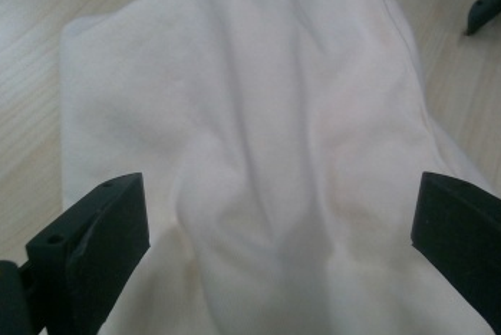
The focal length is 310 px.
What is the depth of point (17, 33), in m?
0.181
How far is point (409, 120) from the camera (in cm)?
17.9
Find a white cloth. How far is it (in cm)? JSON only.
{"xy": [244, 97], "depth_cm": 17.5}
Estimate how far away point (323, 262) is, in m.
0.139
